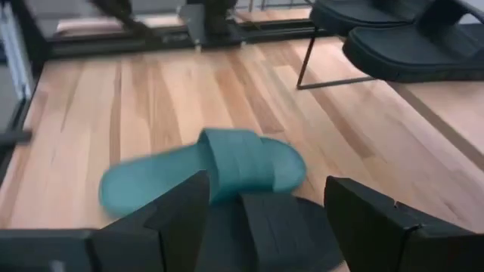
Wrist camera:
### How far does the hand have to reach forward to get level with the mid-table black slide located at (265, 227)? Answer in a sentence.
Only counting the approach direction, the mid-table black slide located at (265, 227) is forward of the fingertip plane by 9.8 cm.

### What is the vertical displacement of the mid-table black slide located at (265, 227) from the gripper axis in the gripper's own frame? Answer in a sentence.
The gripper-frame vertical offset from the gripper line to the mid-table black slide located at (265, 227) comes out to 11.2 cm down.

